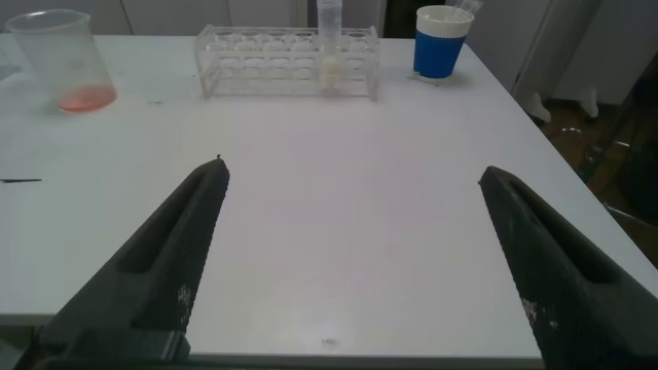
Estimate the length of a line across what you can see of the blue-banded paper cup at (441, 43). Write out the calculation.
True span ≈ 6.1 cm
Edge pixels: (416, 42), (461, 45)
Apparent span = sqrt((461 - 416)^2 + (45 - 42)^2) = 45 px
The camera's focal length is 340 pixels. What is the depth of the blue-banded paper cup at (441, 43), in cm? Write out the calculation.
Depth = focal length * true span / apparent span = 340 * 6.1 / 45 = 46.1 cm
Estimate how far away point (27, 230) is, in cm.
28.5
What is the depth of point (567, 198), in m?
0.320
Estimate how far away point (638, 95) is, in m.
0.870
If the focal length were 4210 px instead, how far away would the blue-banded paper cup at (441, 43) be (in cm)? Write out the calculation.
Depth = focal length * true span / apparent span = 4210 * 6.1 / 45 = 570.7 cm
